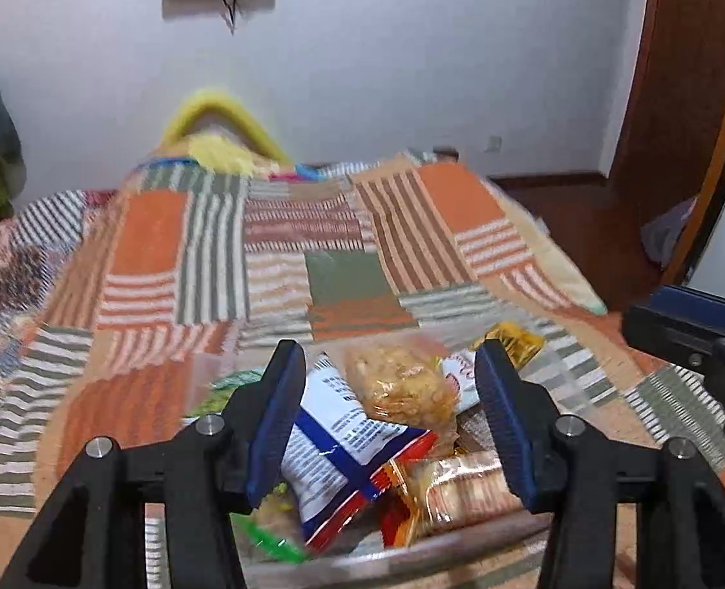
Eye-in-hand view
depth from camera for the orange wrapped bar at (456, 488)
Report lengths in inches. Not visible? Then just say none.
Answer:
approx. 6.8 inches
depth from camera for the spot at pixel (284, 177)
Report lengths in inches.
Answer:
approx. 30.6 inches
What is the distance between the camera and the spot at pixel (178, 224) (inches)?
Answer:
approx. 23.0 inches
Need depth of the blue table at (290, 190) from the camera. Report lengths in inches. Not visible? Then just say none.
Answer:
none
